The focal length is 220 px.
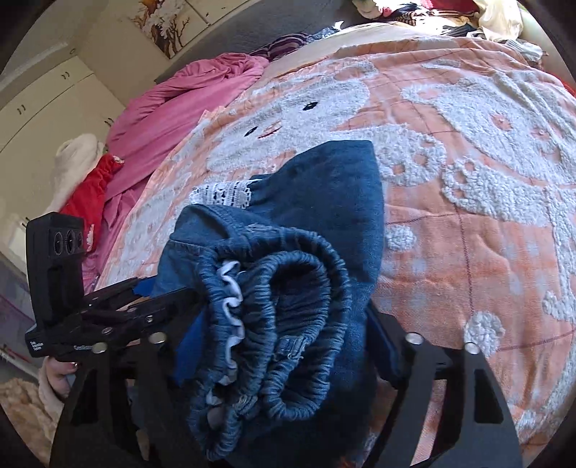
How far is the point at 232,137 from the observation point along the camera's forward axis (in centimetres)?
39.0

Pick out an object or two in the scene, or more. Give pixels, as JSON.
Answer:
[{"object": "bunched elastic waistband", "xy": [273, 299]}]

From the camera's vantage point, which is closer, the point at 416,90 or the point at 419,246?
the point at 419,246

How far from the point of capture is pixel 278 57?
1231mm

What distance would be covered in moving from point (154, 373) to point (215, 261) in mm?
58

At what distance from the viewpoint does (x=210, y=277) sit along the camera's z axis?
0.09 meters

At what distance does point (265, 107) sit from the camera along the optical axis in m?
0.41

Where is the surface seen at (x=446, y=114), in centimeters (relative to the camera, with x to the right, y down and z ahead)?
(14.8, -11.3, 14.0)

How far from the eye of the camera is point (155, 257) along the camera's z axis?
282mm

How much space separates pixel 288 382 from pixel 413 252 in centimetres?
9.3

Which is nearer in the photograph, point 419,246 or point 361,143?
point 419,246

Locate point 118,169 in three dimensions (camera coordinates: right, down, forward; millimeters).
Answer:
(-567, -229, 567)

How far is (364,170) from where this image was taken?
4.75 inches

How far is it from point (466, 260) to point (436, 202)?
0.140 feet

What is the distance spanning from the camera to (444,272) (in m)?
0.09

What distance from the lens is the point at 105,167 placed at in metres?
0.52

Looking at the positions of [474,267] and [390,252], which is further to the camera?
[390,252]

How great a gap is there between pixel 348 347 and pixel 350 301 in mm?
21
